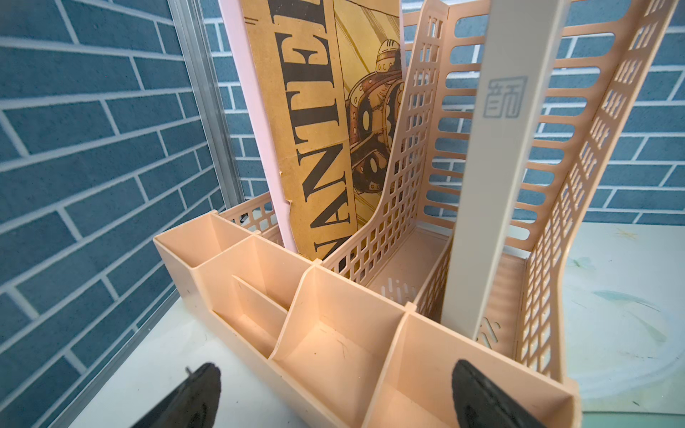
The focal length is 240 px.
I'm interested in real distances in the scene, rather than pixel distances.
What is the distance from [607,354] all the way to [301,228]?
308 mm

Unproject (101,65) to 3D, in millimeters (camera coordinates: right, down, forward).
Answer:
(-262, -164, 266)

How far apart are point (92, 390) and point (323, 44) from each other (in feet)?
1.23

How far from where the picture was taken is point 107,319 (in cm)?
28.5

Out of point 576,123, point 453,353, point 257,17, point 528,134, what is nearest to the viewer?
point 528,134

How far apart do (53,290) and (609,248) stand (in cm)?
68.6

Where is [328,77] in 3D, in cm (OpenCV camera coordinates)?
(-0.8, -12.3, 21.9)

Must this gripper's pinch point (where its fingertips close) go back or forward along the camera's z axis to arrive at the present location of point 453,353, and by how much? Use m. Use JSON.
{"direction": "forward", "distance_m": 0.044}

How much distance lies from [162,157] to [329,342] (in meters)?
0.34

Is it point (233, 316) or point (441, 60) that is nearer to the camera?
point (233, 316)

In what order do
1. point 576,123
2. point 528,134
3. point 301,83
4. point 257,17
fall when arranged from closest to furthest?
1. point 528,134
2. point 257,17
3. point 301,83
4. point 576,123

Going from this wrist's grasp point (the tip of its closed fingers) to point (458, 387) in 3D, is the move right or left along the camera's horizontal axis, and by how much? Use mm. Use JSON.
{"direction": "right", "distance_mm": 45}

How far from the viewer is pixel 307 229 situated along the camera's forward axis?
0.23 m

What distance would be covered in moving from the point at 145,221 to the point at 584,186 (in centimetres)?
48.2

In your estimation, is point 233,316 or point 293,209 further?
point 233,316

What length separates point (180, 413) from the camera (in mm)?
69

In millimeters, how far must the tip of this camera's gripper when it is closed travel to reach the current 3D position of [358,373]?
106

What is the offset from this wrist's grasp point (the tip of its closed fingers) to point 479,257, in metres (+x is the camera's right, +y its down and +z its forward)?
(0.068, -0.034, 0.019)

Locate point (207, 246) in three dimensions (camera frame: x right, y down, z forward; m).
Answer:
(-0.154, 0.028, 0.286)

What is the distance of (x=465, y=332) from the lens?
0.14 meters

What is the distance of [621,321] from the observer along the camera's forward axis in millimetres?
252

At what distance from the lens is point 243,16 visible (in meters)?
0.16

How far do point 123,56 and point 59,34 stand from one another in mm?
62

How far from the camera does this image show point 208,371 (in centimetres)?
8.5

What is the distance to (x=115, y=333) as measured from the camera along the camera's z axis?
0.970 feet

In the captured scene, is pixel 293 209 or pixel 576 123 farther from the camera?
pixel 576 123

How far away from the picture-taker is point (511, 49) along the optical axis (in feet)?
0.27
